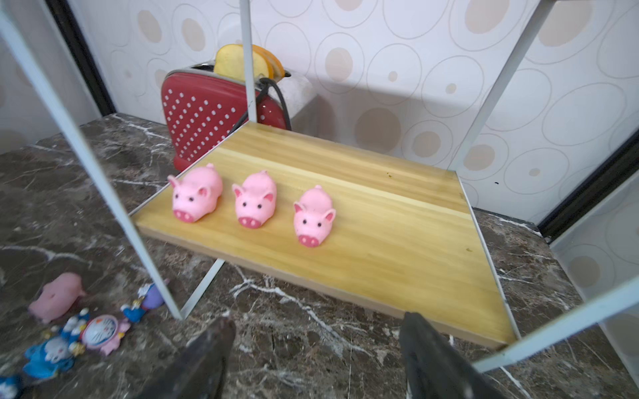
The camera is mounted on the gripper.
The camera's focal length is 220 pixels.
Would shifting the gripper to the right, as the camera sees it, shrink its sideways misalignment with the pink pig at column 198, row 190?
no
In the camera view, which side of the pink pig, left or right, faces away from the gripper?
left
